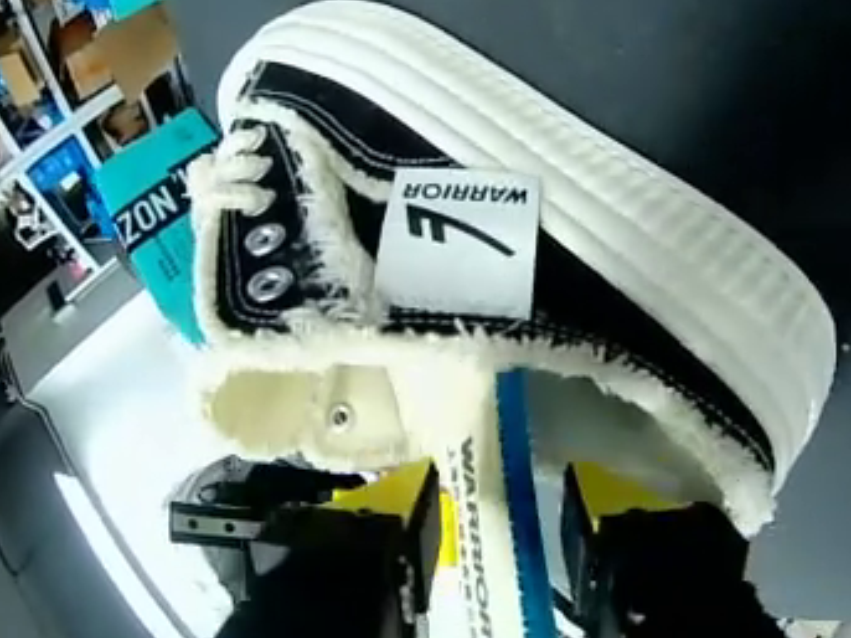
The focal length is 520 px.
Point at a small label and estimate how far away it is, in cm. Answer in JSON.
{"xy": [455, 254], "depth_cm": 11.5}
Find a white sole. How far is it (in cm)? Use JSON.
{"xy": [666, 247], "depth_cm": 11.4}
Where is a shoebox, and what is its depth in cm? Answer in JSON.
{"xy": [142, 184], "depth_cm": 43.7}
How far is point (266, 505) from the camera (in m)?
0.181
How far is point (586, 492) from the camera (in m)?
0.085
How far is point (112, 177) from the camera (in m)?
0.438
